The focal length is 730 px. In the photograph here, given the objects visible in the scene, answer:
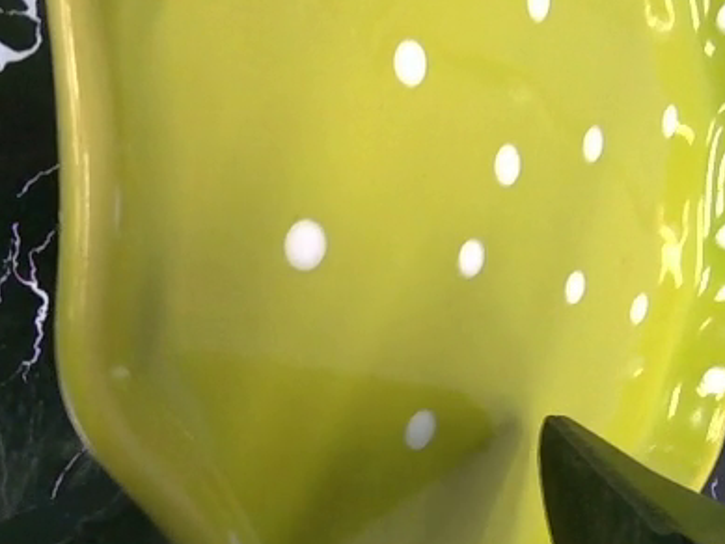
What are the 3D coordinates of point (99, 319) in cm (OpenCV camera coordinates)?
(-3.0, 0.6, 8.4)

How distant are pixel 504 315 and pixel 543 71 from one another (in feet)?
0.16

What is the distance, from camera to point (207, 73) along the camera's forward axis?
0.337ft

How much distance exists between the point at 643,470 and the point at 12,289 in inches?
7.15

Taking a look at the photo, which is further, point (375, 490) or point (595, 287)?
point (595, 287)

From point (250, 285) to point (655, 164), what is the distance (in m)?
0.11

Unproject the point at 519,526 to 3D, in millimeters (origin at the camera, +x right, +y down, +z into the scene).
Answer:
(33, 53, 148)

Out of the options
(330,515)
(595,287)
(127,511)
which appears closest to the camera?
(127,511)

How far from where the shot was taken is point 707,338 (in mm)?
177

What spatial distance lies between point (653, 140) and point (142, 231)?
12.8 cm

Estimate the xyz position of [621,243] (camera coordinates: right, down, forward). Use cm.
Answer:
(6.0, -0.7, 16.8)

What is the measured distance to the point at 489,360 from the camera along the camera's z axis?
141 mm

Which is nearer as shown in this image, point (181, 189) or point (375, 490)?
point (181, 189)

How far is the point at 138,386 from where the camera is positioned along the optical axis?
9.3 cm

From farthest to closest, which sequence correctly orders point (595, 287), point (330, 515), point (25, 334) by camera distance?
point (25, 334)
point (595, 287)
point (330, 515)

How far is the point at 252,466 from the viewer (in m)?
0.11

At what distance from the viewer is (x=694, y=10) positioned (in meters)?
0.18

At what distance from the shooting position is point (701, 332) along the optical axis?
17.8 cm

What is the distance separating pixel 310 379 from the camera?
117 mm

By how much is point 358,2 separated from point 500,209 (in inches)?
1.84

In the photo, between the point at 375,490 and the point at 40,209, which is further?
the point at 40,209

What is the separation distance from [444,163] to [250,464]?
6.3cm

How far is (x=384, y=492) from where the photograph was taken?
12.7cm
